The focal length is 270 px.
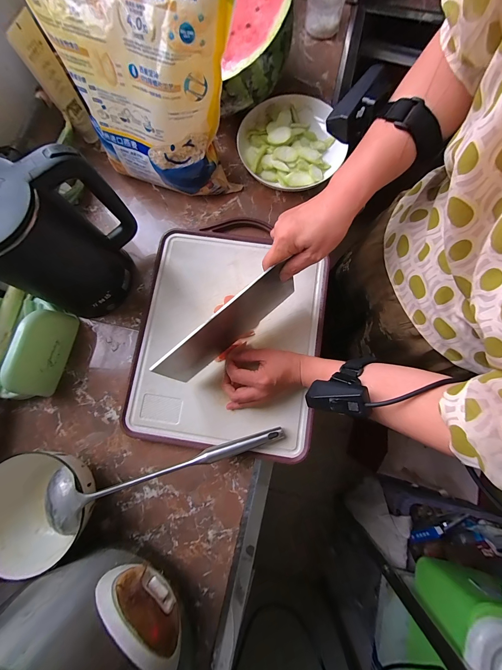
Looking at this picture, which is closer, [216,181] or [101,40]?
[101,40]

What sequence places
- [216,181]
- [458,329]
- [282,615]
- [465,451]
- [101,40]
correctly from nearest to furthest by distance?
[465,451] → [458,329] → [101,40] → [216,181] → [282,615]

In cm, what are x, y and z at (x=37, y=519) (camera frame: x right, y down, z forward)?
(-32.2, 27.9, 40.7)

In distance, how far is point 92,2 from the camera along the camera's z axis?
0.992 feet

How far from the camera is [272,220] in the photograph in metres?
0.504

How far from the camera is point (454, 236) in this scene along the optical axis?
0.769 feet

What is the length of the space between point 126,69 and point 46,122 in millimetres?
237

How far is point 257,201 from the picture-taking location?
1.692 feet

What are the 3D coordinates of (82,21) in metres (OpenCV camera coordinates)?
(-0.199, -0.369, 0.318)

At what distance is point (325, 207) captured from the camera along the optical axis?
29.2 centimetres

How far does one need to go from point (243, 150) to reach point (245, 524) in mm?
646

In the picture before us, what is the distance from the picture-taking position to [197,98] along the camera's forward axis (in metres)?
0.362

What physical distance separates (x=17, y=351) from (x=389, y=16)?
3.367ft

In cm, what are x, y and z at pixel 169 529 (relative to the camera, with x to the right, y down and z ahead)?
(-12.6, 29.9, 41.6)

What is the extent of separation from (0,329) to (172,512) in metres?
0.396

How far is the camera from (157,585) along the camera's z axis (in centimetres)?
34.1

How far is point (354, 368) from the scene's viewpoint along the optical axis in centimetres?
33.9

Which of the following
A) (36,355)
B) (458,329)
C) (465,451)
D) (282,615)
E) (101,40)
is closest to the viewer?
(465,451)

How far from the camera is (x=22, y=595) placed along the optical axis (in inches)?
12.51

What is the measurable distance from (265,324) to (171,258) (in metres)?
0.206

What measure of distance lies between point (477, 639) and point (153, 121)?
972 millimetres

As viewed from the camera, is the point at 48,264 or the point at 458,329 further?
the point at 48,264
